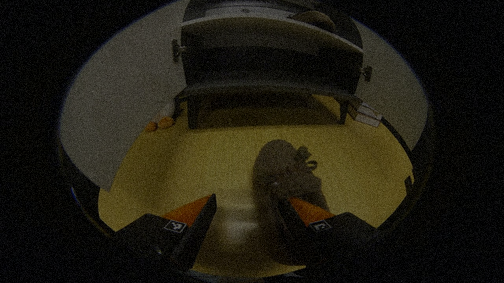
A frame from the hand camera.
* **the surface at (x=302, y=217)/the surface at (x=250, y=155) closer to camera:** surface at (x=302, y=217)
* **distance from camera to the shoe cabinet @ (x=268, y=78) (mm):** 308
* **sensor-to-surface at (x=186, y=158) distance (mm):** 244
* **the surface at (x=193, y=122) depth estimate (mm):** 313
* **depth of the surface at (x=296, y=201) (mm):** 122
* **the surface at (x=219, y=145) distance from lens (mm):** 271
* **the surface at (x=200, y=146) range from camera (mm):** 267
